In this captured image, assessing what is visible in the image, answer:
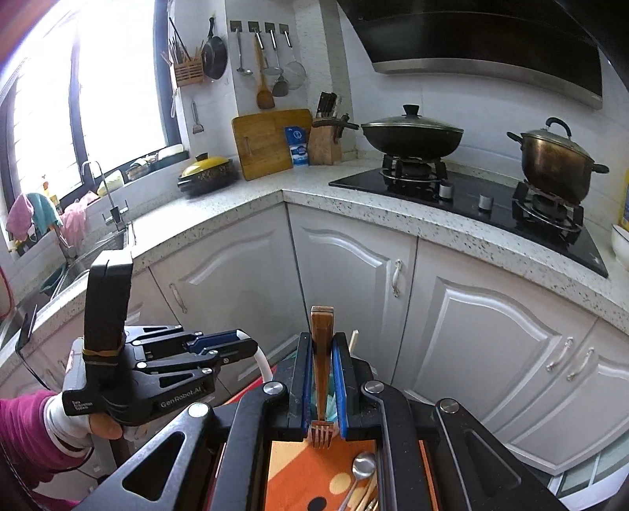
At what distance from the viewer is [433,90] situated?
65.2cm

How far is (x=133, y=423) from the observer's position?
101 millimetres

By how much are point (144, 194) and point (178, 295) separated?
61.4cm

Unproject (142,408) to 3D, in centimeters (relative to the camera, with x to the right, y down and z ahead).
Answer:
(-10.7, 8.0, 10.5)

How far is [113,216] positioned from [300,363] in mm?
1023

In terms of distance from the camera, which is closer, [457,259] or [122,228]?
[457,259]

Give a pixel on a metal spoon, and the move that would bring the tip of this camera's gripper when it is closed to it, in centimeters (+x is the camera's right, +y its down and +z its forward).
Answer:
(364, 468), offset (7.5, 26.5, 16.5)

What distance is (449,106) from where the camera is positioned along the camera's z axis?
0.65m

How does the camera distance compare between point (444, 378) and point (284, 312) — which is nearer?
point (444, 378)

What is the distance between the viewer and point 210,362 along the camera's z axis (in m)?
0.17

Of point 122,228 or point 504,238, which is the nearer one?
point 504,238

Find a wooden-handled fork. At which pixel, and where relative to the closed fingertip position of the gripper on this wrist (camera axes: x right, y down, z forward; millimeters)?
[321, 354], offset (1, 2, -9)

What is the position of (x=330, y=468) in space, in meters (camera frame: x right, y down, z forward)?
(0.022, 0.314, 0.310)

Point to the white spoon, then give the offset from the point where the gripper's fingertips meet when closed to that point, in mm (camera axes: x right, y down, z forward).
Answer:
[265, 368], offset (-52, 53, 100)

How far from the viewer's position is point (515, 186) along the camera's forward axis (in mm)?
610

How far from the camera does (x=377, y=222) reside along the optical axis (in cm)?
51.4

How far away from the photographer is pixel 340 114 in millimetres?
914

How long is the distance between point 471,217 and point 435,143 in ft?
0.84

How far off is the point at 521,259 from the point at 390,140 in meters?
0.46

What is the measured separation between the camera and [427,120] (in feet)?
1.65
